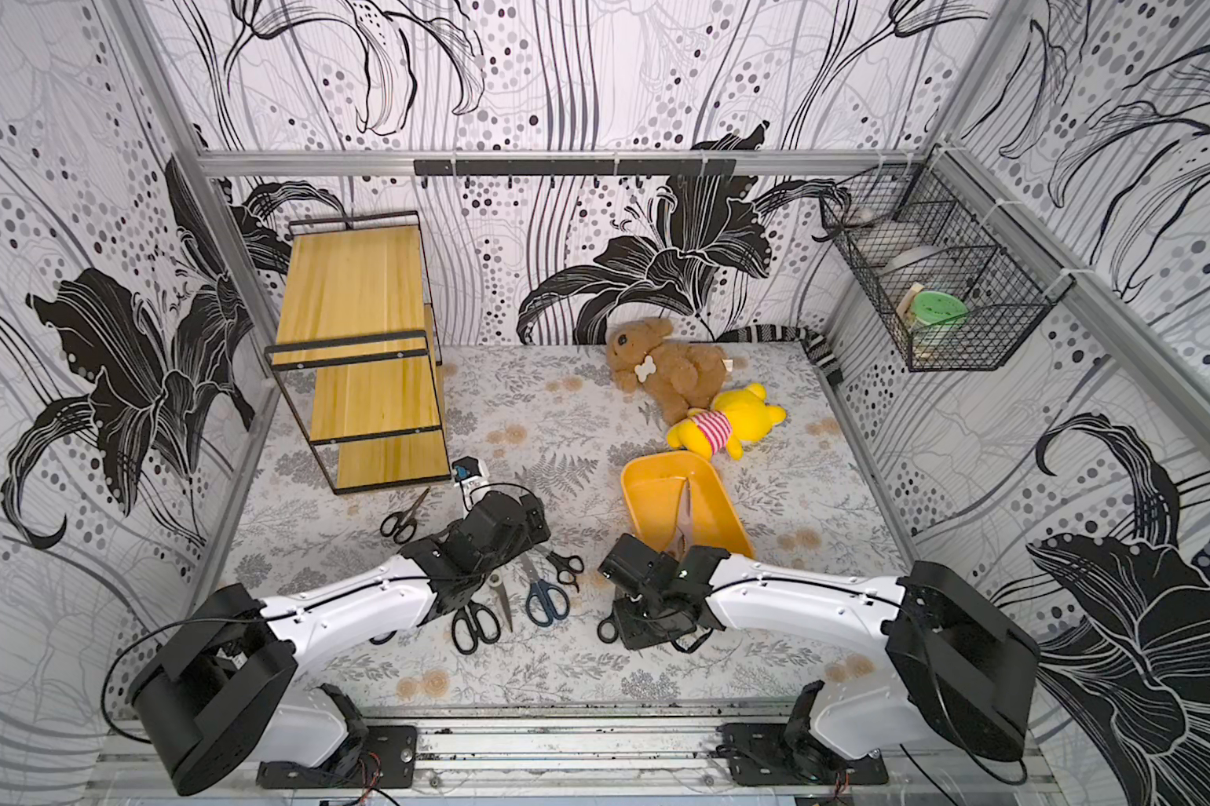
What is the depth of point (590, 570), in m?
0.923
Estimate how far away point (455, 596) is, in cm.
61.9
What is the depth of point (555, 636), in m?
0.857
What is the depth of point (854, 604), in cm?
48.6
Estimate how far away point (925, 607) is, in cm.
49.5
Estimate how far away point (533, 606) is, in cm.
88.3
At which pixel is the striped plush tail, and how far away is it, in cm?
(748, 333), 123.8 cm
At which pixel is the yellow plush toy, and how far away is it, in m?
(732, 421), 1.030 m
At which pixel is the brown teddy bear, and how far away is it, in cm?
(681, 379), 103.4 cm
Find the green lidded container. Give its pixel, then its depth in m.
(930, 313), 0.798 m
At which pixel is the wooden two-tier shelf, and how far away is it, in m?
(362, 376), 0.957 m
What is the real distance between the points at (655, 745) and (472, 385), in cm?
70.0
